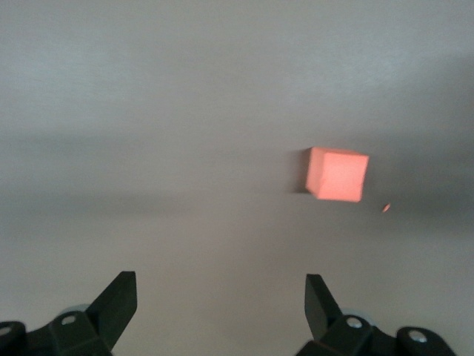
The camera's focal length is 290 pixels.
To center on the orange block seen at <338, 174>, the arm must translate right.
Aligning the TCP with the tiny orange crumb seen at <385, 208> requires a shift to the right.
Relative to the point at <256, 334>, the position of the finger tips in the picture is higher.
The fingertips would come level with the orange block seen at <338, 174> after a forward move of 21.5cm.
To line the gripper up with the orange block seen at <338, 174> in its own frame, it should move 13.9cm right and 5.2cm up.
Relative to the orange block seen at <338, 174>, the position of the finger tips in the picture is lower.
